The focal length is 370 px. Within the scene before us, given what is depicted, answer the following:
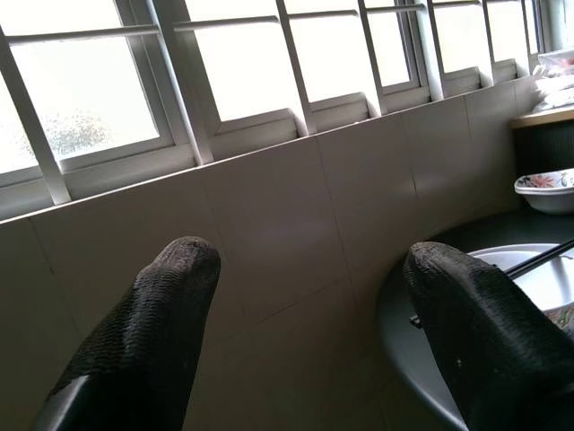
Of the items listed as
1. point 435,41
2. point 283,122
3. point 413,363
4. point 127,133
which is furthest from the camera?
point 435,41

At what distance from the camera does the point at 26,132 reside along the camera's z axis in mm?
430

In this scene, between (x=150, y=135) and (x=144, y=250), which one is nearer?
(x=144, y=250)

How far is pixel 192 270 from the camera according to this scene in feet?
0.27

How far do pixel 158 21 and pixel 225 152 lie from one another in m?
0.20

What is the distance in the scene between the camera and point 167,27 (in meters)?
0.50

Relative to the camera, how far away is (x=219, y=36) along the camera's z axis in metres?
0.56

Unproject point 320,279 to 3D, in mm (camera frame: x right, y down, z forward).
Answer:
(50, 103, 573)

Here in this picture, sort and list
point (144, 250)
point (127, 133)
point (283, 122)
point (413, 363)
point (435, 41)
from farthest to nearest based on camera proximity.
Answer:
point (435, 41) → point (283, 122) → point (127, 133) → point (144, 250) → point (413, 363)

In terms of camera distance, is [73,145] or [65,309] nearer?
[65,309]

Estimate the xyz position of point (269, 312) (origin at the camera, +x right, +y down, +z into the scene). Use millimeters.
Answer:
(-28, 143, 528)

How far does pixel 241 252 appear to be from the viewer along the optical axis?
50.0 centimetres

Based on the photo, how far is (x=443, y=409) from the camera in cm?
31.3

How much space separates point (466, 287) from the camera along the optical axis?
0.07m

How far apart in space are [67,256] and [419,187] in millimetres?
576

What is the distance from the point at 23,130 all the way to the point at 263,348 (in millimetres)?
416

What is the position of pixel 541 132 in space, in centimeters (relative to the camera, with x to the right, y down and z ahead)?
(55.5, -17.9, 79.5)

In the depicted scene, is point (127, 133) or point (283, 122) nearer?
point (127, 133)

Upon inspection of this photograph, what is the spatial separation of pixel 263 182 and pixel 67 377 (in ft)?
1.50

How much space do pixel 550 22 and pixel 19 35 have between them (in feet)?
4.20

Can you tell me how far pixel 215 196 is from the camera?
477mm

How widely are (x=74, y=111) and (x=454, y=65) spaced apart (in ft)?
2.66

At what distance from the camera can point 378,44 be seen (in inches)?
29.71
